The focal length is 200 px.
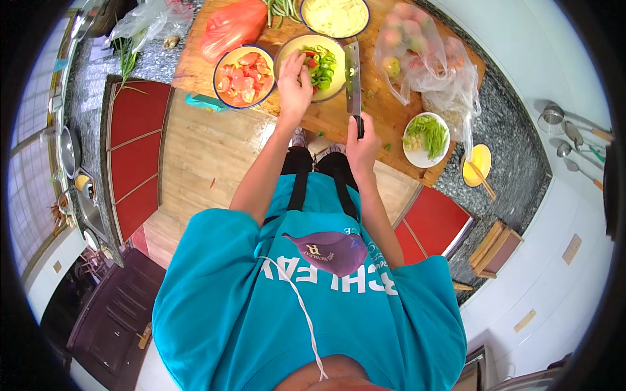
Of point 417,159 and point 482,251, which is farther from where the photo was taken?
point 482,251

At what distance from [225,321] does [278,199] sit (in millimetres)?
333

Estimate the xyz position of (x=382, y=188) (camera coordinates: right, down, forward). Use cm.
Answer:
(51.8, -2.4, 144.6)

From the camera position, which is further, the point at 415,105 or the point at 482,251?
the point at 482,251

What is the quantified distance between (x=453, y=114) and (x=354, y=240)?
51.5 centimetres

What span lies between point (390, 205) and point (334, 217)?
3.977 feet

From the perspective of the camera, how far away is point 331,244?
1.080 ft

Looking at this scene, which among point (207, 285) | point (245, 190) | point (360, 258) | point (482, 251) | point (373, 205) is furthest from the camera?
point (482, 251)

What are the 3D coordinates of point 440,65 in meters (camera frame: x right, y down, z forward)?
(0.368, -0.366, 0.407)

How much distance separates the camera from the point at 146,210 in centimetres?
144.1

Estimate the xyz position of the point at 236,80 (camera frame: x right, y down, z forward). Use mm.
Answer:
(-198, -283, 424)

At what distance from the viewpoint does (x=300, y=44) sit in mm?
414

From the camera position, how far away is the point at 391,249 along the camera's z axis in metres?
0.395

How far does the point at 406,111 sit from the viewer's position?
0.530 metres

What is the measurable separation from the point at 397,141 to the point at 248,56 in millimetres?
493

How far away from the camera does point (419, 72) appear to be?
16.81 inches

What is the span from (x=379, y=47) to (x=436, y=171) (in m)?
0.457

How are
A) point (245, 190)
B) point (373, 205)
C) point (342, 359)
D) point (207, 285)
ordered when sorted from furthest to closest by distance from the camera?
point (373, 205) > point (245, 190) > point (207, 285) > point (342, 359)

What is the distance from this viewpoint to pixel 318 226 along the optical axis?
372 mm

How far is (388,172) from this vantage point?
1390 mm

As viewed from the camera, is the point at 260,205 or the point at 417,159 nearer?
the point at 260,205

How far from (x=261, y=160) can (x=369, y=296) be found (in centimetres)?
30.6

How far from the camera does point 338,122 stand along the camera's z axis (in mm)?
545
